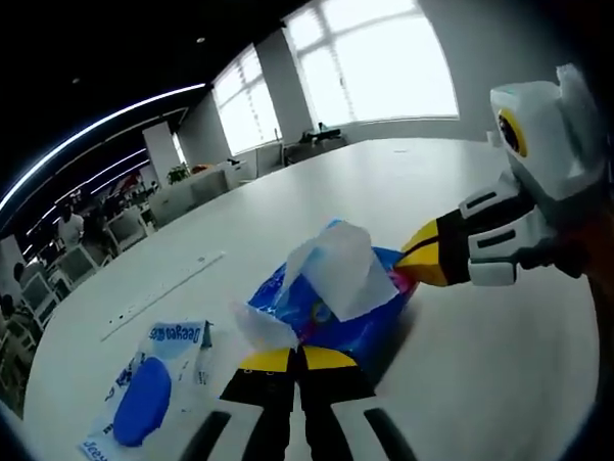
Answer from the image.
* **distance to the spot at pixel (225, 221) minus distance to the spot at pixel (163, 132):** -304.0 cm.
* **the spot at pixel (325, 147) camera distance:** 206.8 cm.
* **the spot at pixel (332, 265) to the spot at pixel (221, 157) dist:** 450.5 cm.
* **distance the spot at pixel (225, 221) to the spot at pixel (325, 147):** 176.1 cm.
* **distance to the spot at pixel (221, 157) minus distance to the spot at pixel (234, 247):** 359.6 cm.
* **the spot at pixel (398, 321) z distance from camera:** 16.9 cm.
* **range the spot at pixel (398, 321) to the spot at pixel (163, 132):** 520.6 cm.
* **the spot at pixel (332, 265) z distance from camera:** 12.2 cm.
